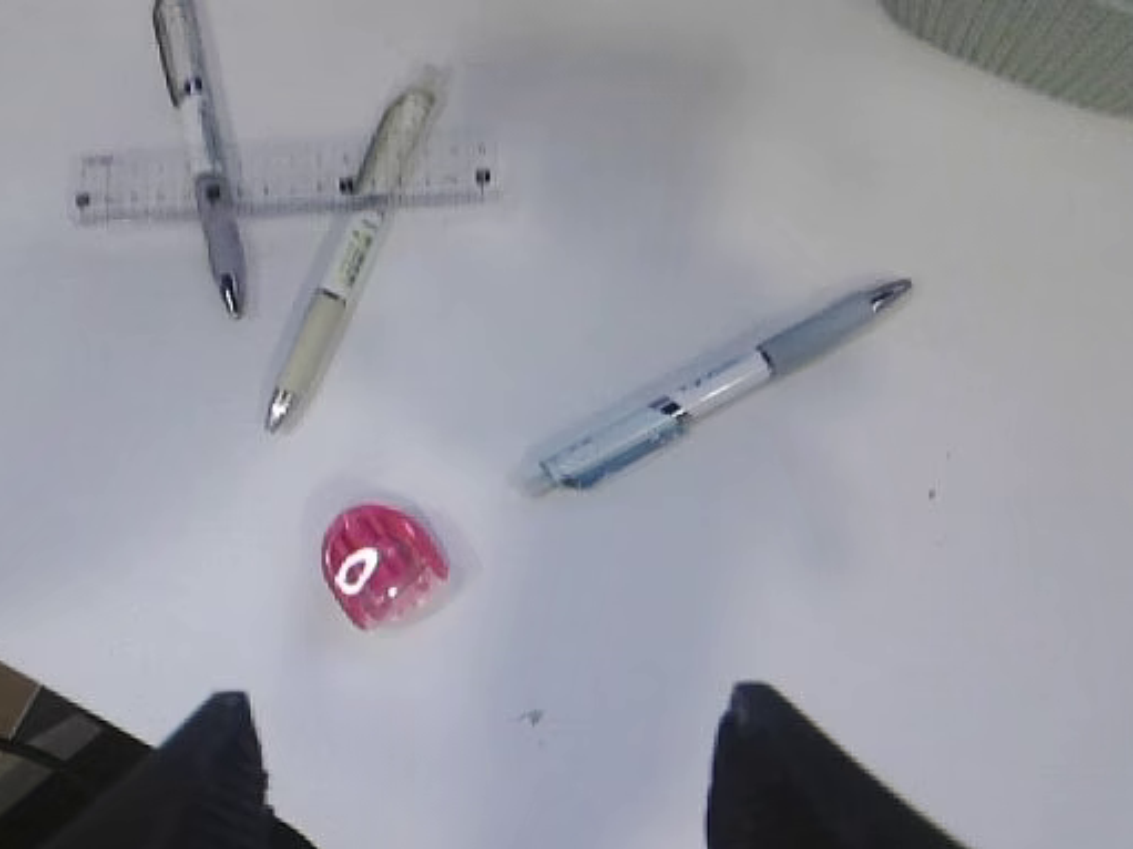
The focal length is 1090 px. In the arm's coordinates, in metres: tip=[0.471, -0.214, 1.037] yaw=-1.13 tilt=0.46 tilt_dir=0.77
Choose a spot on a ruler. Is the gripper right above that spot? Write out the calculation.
Ruler: at (287, 176)
Where the gripper would land: (583, 568)
Offset right in the image ~ -0.110 m
Offset up in the image ~ 0.144 m
Image right, in the arm's axes = (cos(yaw), sin(yaw)) = (cos(-1.13), sin(-1.13)) = (0.427, -0.904)
Image up, in the arm's axes = (-sin(yaw), cos(yaw)) = (0.904, 0.427)
Move = offset right * image right + offset up * image up = -0.110 * (0.427, -0.904) + 0.144 * (0.904, 0.427) = (0.083, 0.161) m
Target = tip + move = (0.471, -0.214) + (0.083, 0.161) = (0.554, -0.053) m
Distance to move = sqrt(0.083**2 + 0.161**2) = 0.181 m
Lined up (within 0.02 m)? 0.181 >= 0.02, so no
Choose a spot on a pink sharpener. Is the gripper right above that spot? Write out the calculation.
Pink sharpener: at (384, 564)
Where the gripper would land: (583, 568)
Offset right in the image ~ -0.067 m
Offset up in the image ~ 0.002 m
Image right, in the arm's axes = (cos(yaw), sin(yaw)) = (cos(-1.13), sin(-1.13)) = (0.427, -0.904)
Image up, in the arm's axes = (-sin(yaw), cos(yaw)) = (0.904, 0.427)
Move = offset right * image right + offset up * image up = -0.067 * (0.427, -0.904) + 0.002 * (0.904, 0.427) = (-0.027, 0.061) m
Target = tip + move = (0.471, -0.214) + (-0.027, 0.061) = (0.444, -0.153) m
Distance to move = sqrt((-0.027)**2 + 0.061**2) = 0.067 m
Lined up (within 0.02 m)? 0.067 >= 0.02, so no
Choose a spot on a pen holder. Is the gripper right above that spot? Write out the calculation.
Pen holder: at (1118, 56)
Where the gripper would land: (583, 568)
Offset right in the image ~ 0.161 m
Offset up in the image ~ 0.155 m
Image right, in the arm's axes = (cos(yaw), sin(yaw)) = (cos(-1.13), sin(-1.13)) = (0.427, -0.904)
Image up, in the arm's axes = (-sin(yaw), cos(yaw)) = (0.904, 0.427)
Move = offset right * image right + offset up * image up = 0.161 * (0.427, -0.904) + 0.155 * (0.904, 0.427) = (0.209, -0.079) m
Target = tip + move = (0.471, -0.214) + (0.209, -0.079) = (0.680, -0.293) m
Distance to move = sqrt(0.209**2 + (-0.079)**2) = 0.223 m
Lined up (within 0.02 m)? 0.223 >= 0.02, so no
